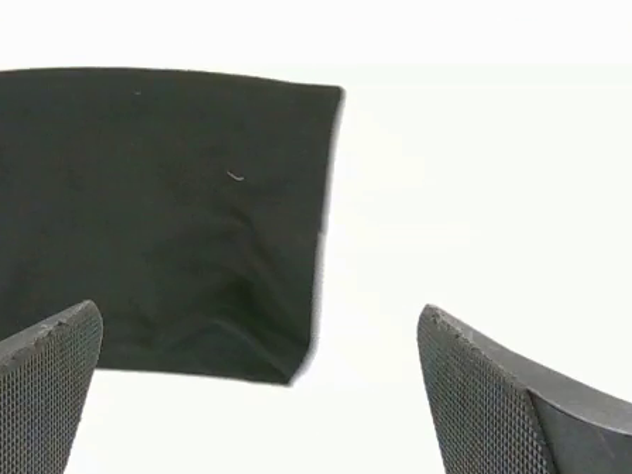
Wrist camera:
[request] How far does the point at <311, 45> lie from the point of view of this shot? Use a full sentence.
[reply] The point at <311, 45> lies at roughly 34.9 cm from the camera.
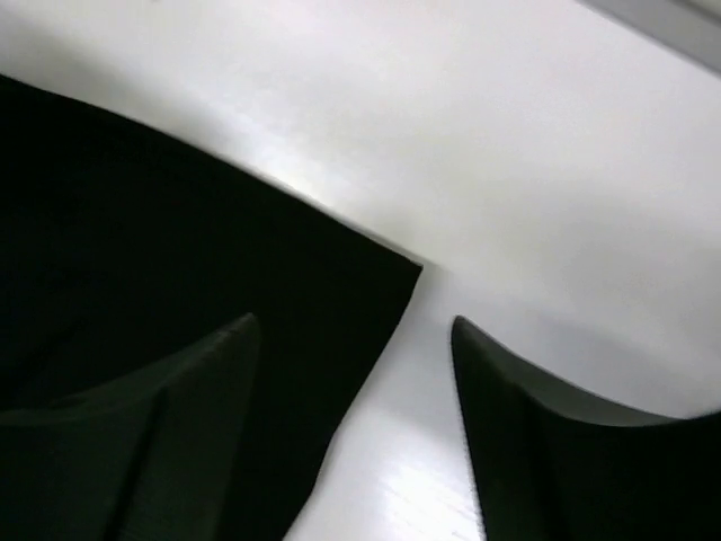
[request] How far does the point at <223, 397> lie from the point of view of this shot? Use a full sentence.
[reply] The point at <223, 397> lies at roughly 11.2 cm from the camera.
